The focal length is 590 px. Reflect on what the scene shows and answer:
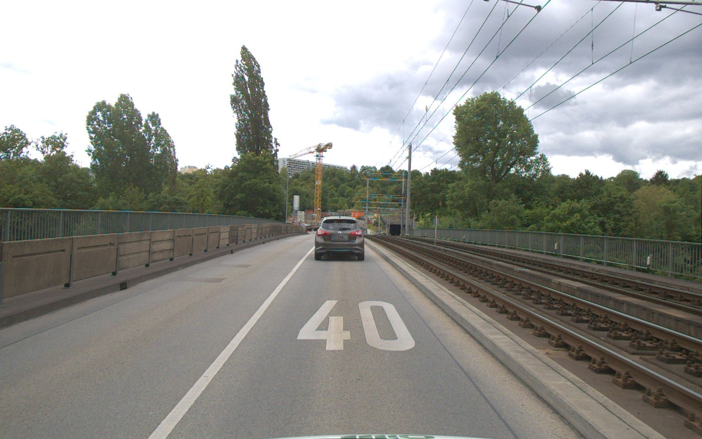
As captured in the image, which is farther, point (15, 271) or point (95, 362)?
point (15, 271)

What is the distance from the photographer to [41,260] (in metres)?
9.07

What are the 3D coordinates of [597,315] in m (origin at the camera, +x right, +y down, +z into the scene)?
(3.89, 1.53, 9.51)

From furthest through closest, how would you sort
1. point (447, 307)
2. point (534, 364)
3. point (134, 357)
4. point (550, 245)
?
point (550, 245) → point (447, 307) → point (134, 357) → point (534, 364)

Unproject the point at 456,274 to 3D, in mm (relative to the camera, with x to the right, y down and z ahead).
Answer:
(2936, 1641, 17345)

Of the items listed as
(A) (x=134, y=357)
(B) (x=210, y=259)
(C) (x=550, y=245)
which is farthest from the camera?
(C) (x=550, y=245)

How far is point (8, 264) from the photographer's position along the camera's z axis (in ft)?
26.7

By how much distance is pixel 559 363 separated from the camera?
223 inches

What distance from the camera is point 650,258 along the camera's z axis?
1813 centimetres

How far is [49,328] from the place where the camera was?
24.7 feet

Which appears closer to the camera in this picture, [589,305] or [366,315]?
[366,315]

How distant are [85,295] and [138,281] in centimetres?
257

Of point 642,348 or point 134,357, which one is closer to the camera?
point 134,357

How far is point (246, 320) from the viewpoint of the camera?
854 cm

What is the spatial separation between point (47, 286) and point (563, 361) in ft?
25.4

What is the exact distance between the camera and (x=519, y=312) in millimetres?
9505

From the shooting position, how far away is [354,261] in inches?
812

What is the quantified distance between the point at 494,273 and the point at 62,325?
38.7 ft

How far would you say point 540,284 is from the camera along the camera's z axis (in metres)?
14.9

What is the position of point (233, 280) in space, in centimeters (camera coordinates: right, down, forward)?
(-285, 142, 1366)

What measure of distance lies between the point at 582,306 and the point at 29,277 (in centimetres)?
924

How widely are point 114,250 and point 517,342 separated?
342 inches

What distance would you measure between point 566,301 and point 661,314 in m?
2.15
